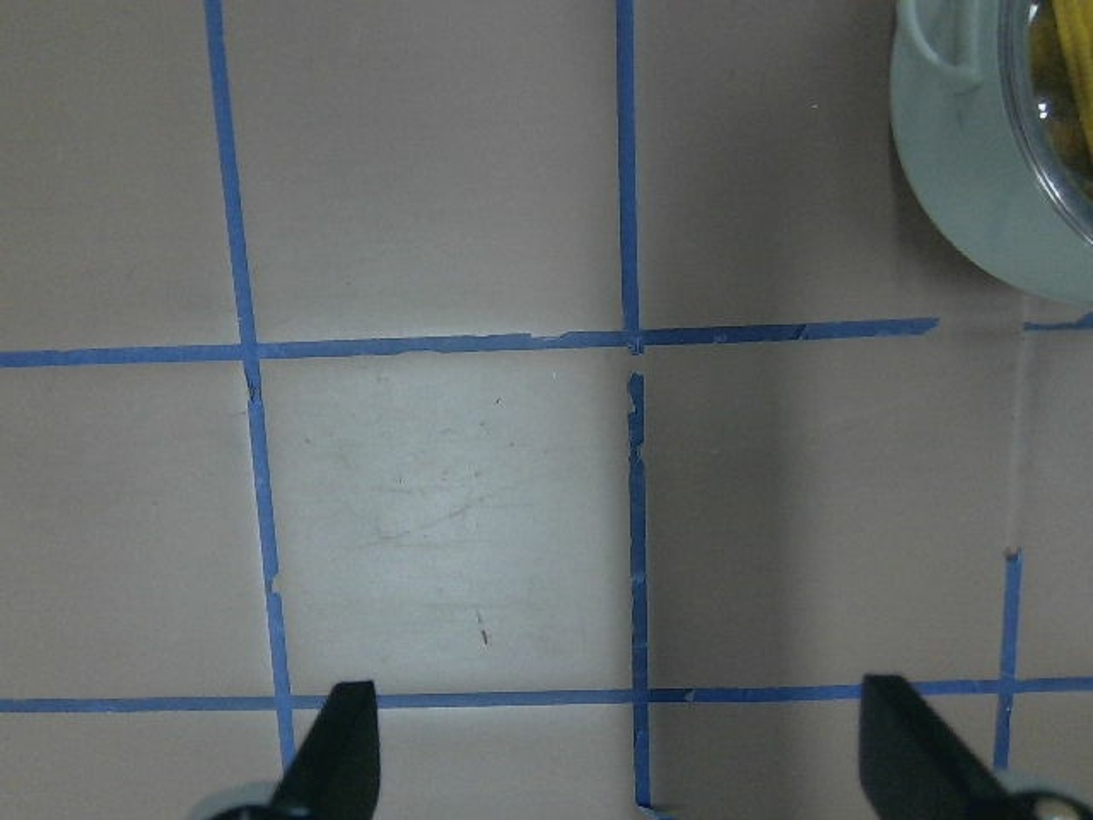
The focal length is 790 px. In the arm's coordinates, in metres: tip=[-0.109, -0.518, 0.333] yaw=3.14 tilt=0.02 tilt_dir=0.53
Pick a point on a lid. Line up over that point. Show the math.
Lid: pixel (1046, 38)
Going straight down, the gripper lands at: (585, 436)
Offset right in the image ≈ 0.232 m
Offset up in the image ≈ 0.207 m
Image right, in the arm's axes = (cos(yaw), sin(yaw)) = (cos(3.14), sin(3.14)) = (-1.000, 0.002)
Image up, in the arm's axes = (-sin(yaw), cos(yaw)) = (-0.002, -1.000)
Move = offset right × image right + offset up × image up = 0.232 × (-1.000, 0.002) + 0.207 × (-0.002, -1.000) = (-0.232, -0.207) m
Goal = tip + move = (-0.109, -0.518) + (-0.232, -0.207) = (-0.341, -0.725) m
Length of the move = √((-0.232)² + (-0.207)²) = 0.311 m
Lined up already (within 0.02 m)? 0.311 ≥ 0.02, so no
